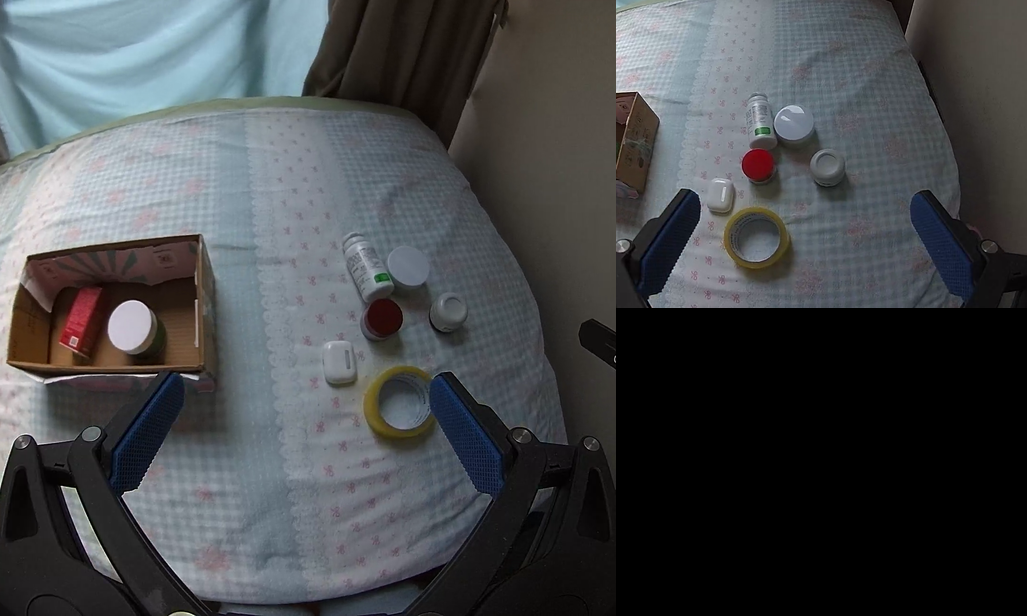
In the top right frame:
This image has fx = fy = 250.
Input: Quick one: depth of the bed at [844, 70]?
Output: About 52.3 cm
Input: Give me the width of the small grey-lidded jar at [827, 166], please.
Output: About 5.3 cm
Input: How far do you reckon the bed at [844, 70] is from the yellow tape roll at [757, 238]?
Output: About 37.1 cm
